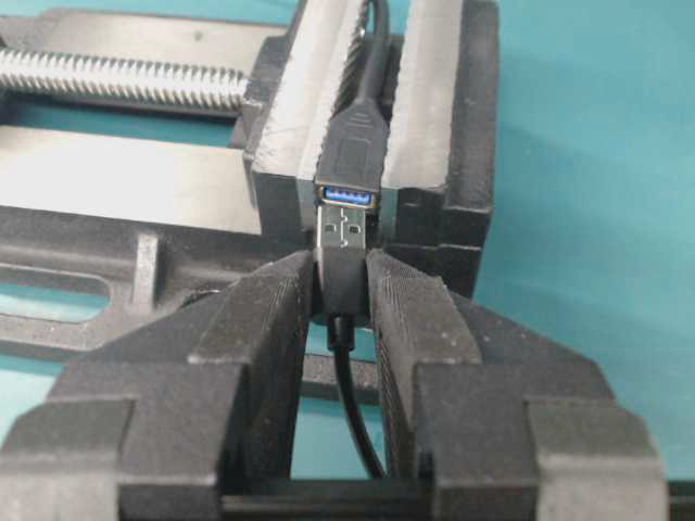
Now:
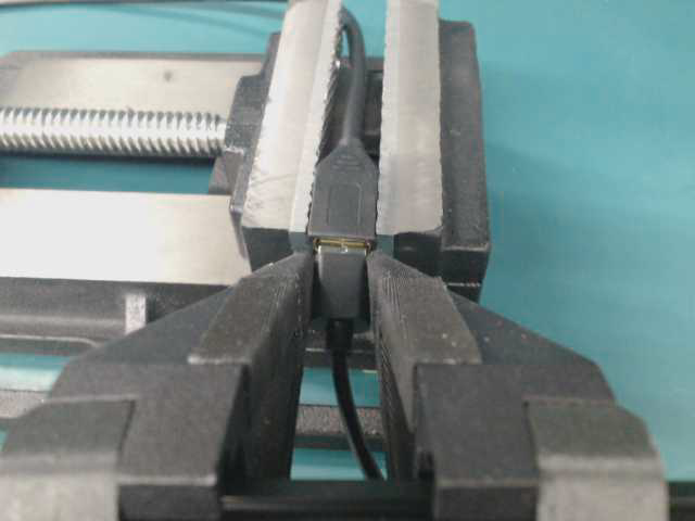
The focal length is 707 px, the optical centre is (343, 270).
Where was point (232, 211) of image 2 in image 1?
[245, 159]
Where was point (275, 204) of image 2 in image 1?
[286, 153]
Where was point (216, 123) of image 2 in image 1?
[238, 78]
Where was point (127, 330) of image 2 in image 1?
[138, 270]
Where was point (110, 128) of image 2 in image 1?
[137, 77]
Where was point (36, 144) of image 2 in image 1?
[66, 88]
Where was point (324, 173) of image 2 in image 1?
[336, 127]
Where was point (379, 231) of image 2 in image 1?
[384, 185]
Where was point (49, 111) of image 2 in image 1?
[80, 57]
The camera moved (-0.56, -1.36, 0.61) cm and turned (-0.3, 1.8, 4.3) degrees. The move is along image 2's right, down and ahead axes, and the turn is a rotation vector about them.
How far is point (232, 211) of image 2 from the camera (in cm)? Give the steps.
Match in image 1: (245, 159)
Lens distortion: small
With the camera's turn undone = (245, 159) rotated by (0.3, -1.8, -4.3) degrees = (214, 163)
Shift in y = 163 − 211 = -48 px
Pixels from centre = 163 − 270 = -107 px
Depth = (focal length × move down − pixels from centre × move ahead) ÷ shift = (707 × (-1.36) − (-107) × 0.61) ÷ (-48) = (-961.52 − (-65.27)) ÷ (-48) = -896.25 ÷ (-48) = 18.7 cm
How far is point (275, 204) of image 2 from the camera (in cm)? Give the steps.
Match in image 1: (286, 153)
Lens distortion: small
With the camera's turn undone = (286, 153) rotated by (0.3, -1.8, -4.3) degrees = (255, 154)
Shift in y = 154 − 204 = -50 px
Pixels from centre = 154 − 270 = -116 px
Depth = (focal length × move down − pixels from centre × move ahead) ÷ shift = (707 × (-1.36) − (-116) × 0.61) ÷ (-50) = (-961.52 − (-70.76)) ÷ (-50) = -890.76 ÷ (-50) = 17.8 cm
